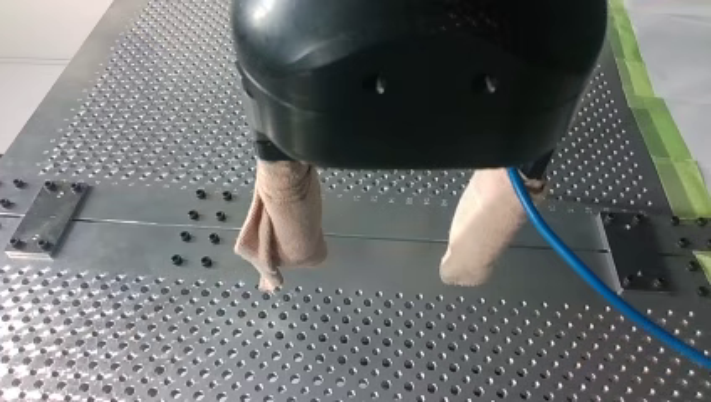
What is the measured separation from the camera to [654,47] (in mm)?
783

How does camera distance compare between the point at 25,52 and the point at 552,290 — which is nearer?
the point at 552,290

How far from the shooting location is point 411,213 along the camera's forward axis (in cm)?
56.9

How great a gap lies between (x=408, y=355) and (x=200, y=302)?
206 mm

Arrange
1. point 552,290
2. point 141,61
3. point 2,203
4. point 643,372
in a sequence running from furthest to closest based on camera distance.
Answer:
1. point 141,61
2. point 2,203
3. point 552,290
4. point 643,372

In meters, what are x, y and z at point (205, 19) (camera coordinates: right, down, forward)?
(-0.248, -0.315, 0.815)

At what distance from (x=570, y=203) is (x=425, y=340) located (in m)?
0.246

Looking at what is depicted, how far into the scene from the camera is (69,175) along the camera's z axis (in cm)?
60.0

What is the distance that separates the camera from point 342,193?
1.926ft

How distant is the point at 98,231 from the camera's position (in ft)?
1.799

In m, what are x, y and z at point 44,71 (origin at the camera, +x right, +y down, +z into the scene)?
(-1.124, -0.518, 1.811)

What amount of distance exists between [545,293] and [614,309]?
6.5 cm

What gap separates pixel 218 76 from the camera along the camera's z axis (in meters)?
0.724

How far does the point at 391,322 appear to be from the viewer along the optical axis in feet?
1.587

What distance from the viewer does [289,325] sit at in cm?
48.1

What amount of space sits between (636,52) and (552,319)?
1.645 feet

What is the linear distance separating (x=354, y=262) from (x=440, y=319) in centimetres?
10.5

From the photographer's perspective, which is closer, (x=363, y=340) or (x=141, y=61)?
(x=363, y=340)

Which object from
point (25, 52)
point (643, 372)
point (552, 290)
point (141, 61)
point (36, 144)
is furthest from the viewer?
point (25, 52)

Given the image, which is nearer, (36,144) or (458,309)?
(458,309)

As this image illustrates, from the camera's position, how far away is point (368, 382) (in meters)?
0.447

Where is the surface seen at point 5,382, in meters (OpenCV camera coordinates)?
(-0.310, 0.145, 0.443)

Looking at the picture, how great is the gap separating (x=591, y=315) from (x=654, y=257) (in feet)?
0.348
